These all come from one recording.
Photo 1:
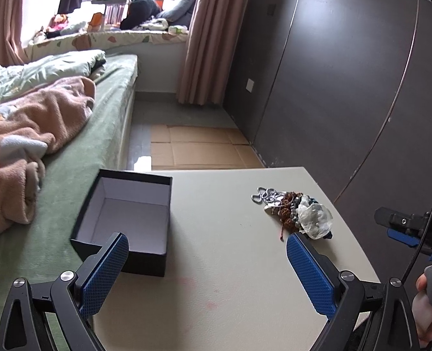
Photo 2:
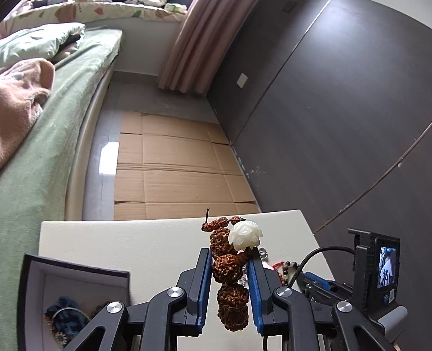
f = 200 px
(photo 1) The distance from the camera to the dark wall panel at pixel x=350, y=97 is 60.5 centimeters.
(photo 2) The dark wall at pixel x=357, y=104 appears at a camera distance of 56.0 centimeters.
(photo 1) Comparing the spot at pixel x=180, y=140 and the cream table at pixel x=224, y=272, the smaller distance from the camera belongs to the cream table at pixel x=224, y=272.
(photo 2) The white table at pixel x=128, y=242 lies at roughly 20.9 centimeters from the camera.
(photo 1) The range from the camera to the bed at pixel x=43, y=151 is 26.0 centimeters.
